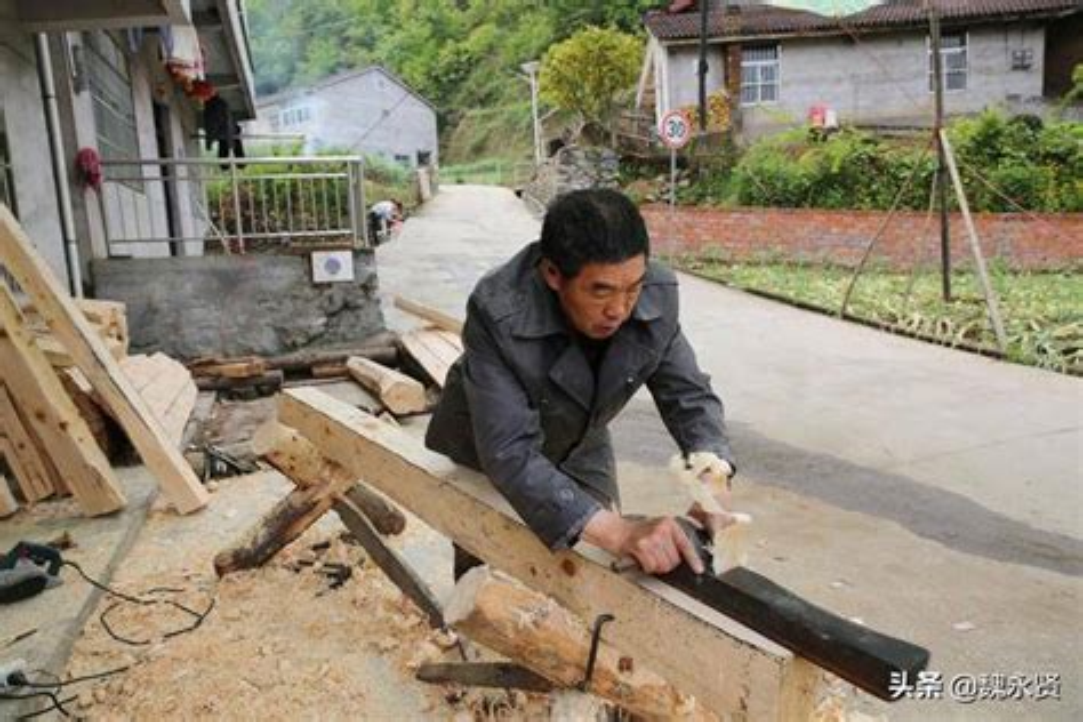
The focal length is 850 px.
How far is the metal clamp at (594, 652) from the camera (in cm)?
182.3
